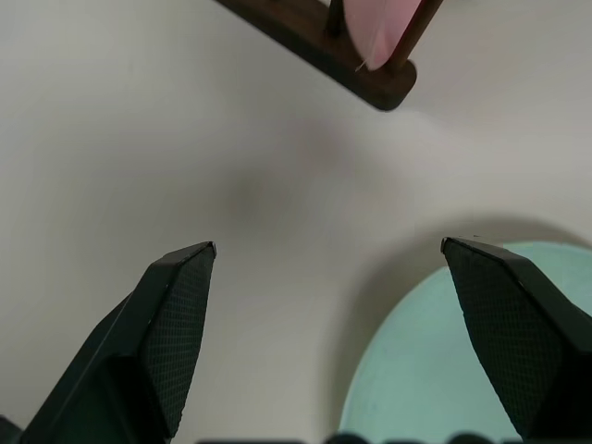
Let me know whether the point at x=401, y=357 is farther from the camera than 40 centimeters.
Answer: No.
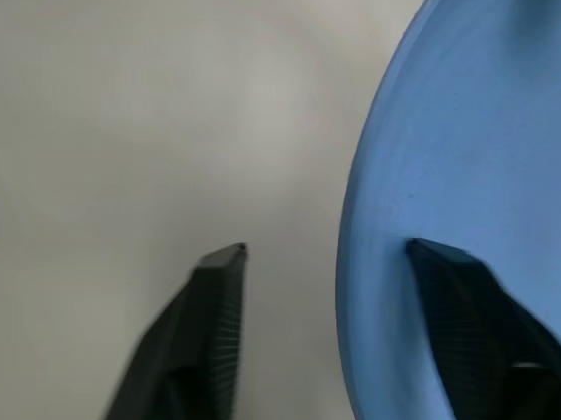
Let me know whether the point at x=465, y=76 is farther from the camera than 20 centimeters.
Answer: No.
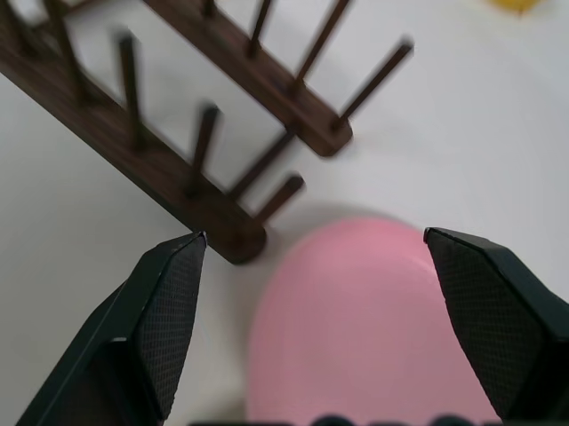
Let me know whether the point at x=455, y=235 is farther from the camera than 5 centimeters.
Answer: Yes.
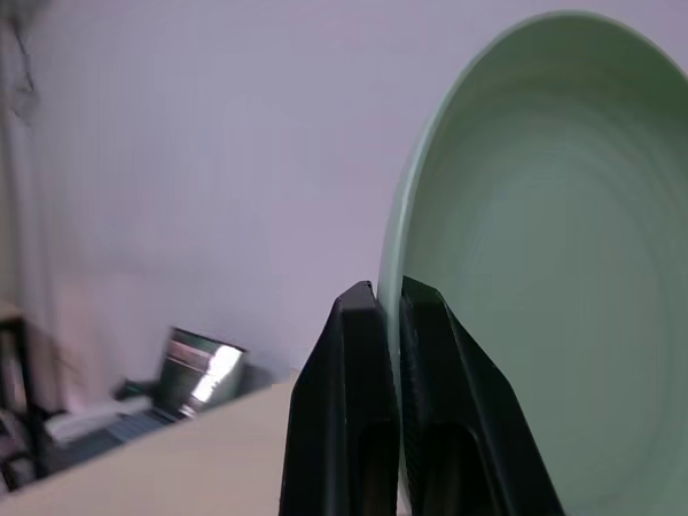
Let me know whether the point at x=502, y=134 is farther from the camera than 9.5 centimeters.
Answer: Yes.
